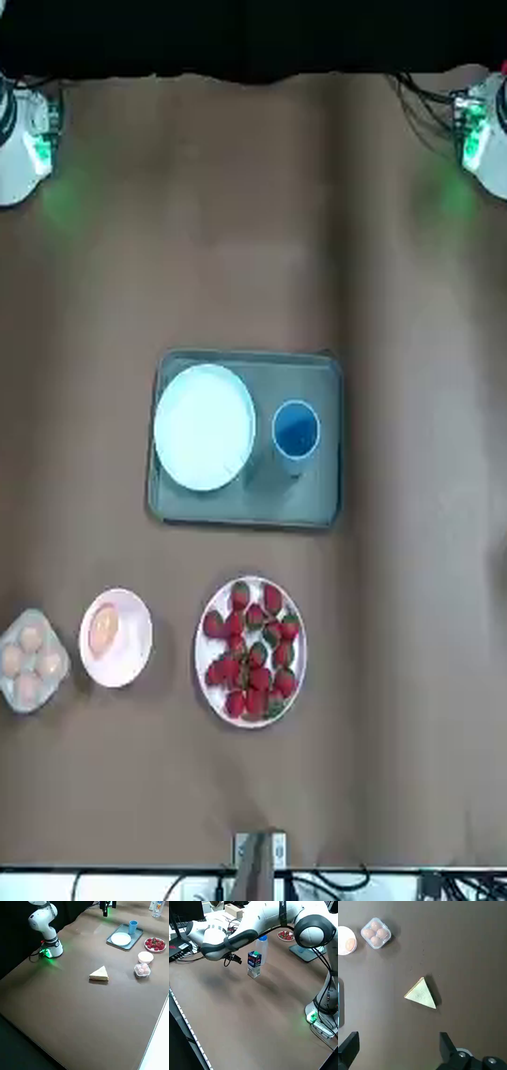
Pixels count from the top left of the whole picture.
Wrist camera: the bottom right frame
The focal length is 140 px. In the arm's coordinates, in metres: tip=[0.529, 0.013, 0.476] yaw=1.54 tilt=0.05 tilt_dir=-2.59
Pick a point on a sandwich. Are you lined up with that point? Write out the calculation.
Sandwich: at (420, 994)
Where the gripper would land: (409, 991)
Gap right in the image ≈ 0.048 m
Gap up in the image ≈ -0.014 m
Image right, in the arm's axes = (cos(yaw), sin(yaw)) = (cos(1.54), sin(1.54)) = (0.031, 1.000)
Image up, in the arm's axes = (-sin(yaw), cos(yaw)) = (-1.000, 0.031)
Move = gap right * image right + gap up * image up = 0.048 * (0.031, 1.000) + (-0.014) * (-1.000, 0.031) = (0.015, 0.048) m
Target = tip + move = (0.529, 0.013) + (0.015, 0.048) = (0.544, 0.061) m
Distance to move = sqrt(0.015^2 + 0.048^2) = 0.050 m
Lined up (within 0.02 m)? 0.050 >= 0.02, so no
